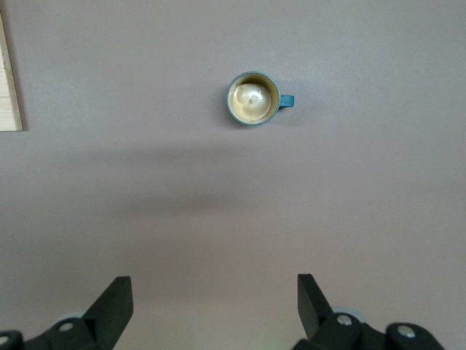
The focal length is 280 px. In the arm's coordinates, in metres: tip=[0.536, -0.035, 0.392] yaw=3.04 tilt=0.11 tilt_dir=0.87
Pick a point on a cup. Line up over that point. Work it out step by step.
Cup: at (255, 100)
Where the gripper would land: (240, 164)
Error right in the picture ≈ 0.029 m
Error up in the picture ≈ 0.120 m
Picture right, in the arm's axes = (cos(yaw), sin(yaw)) = (cos(3.04), sin(3.04)) = (-0.995, 0.101)
Picture up, in the arm's axes = (-sin(yaw), cos(yaw)) = (-0.101, -0.995)
Move = error right × picture right + error up × picture up = 0.029 × (-0.995, 0.101) + 0.120 × (-0.101, -0.995) = (-0.041, -0.116) m
Goal = tip + move = (0.536, -0.035) + (-0.041, -0.116) = (0.495, -0.151) m
Length of the move = √((-0.041)² + (-0.116)²) = 0.123 m
Already lined up (within 0.02 m)? 0.123 ≥ 0.02, so no
